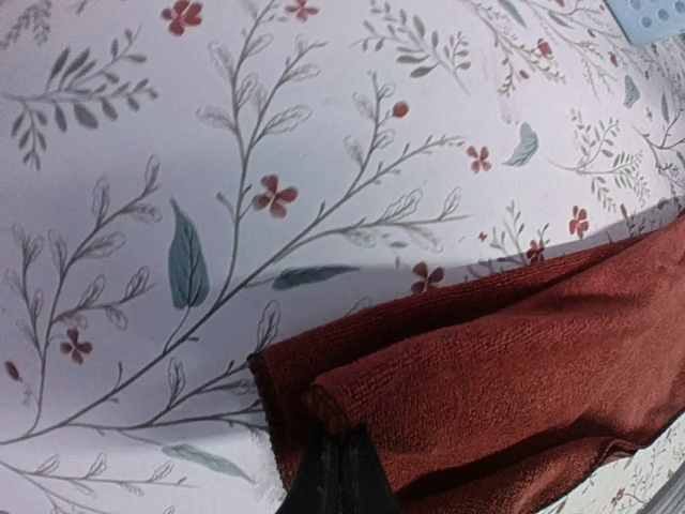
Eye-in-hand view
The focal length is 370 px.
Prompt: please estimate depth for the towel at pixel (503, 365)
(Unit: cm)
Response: About 11.6 centimetres

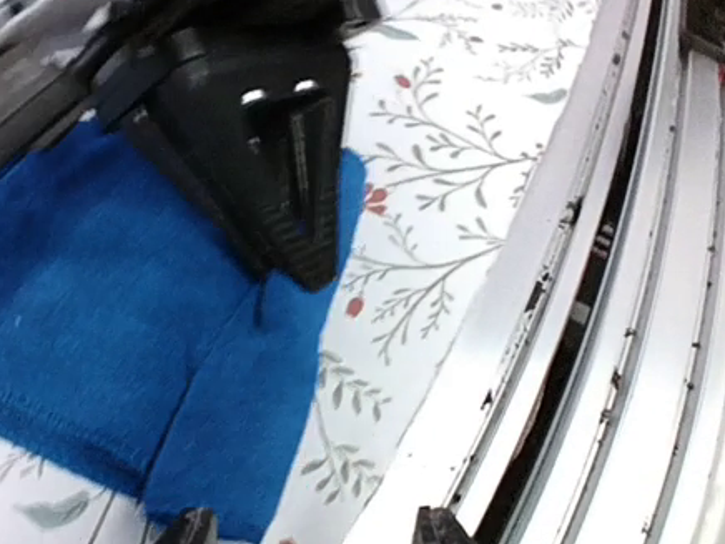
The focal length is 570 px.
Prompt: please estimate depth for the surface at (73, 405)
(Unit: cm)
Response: About 16.9 centimetres

